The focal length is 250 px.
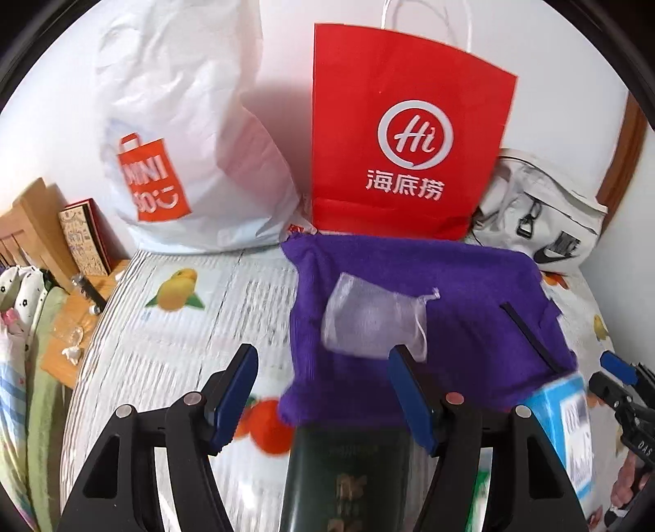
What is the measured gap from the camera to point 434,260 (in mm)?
300

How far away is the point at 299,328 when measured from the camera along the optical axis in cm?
21.0

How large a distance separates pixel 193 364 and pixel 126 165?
0.716ft

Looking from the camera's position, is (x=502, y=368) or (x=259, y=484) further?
(x=502, y=368)

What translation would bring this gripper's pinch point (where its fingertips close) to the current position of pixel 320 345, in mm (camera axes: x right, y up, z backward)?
(-2, -18, -83)

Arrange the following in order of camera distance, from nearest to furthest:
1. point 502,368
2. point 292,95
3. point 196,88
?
point 196,88 < point 502,368 < point 292,95

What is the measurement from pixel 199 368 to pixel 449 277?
31.2cm

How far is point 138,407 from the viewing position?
18.0cm

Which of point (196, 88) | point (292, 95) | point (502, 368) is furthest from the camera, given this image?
point (292, 95)

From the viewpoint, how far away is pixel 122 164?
0.576ft

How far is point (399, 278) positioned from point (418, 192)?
0.11 m

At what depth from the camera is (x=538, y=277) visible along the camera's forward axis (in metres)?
0.27

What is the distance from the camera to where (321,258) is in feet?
0.90

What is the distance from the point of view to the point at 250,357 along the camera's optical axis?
0.10m

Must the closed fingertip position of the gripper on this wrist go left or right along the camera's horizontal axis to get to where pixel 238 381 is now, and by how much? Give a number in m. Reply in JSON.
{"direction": "left", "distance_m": 0.032}

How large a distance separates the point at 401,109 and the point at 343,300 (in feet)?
0.70

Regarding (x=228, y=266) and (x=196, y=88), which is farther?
(x=228, y=266)

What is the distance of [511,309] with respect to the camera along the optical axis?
272 millimetres

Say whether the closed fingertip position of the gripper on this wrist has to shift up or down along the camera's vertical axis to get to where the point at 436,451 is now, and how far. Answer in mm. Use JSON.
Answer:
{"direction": "down", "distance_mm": 17}

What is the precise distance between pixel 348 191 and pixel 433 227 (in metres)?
0.13

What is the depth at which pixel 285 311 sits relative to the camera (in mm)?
265

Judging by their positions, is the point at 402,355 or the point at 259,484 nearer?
the point at 402,355

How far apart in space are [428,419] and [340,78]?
0.903 ft

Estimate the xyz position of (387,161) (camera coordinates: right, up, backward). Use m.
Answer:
(0.073, 0.140, -0.256)

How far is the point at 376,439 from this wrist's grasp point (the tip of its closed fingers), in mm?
73

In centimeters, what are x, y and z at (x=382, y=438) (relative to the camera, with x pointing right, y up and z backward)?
(3.8, -9.9, -13.7)

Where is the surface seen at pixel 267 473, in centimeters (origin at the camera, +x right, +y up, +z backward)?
(-4.7, -15.8, -16.3)
